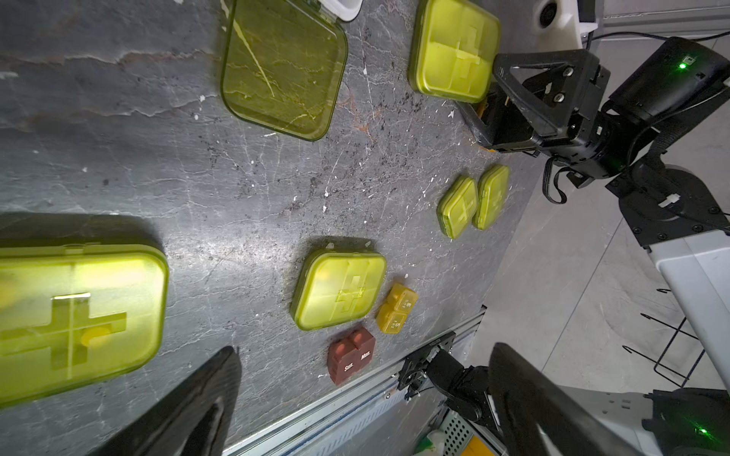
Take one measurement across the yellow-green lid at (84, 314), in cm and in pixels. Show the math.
Real span ≈ 6.8 cm
Edges: (84, 245), (84, 384)
Apparent span = 384 - 245 = 139 px
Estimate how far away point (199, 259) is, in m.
0.161
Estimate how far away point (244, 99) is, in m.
0.140
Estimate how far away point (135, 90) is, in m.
0.117
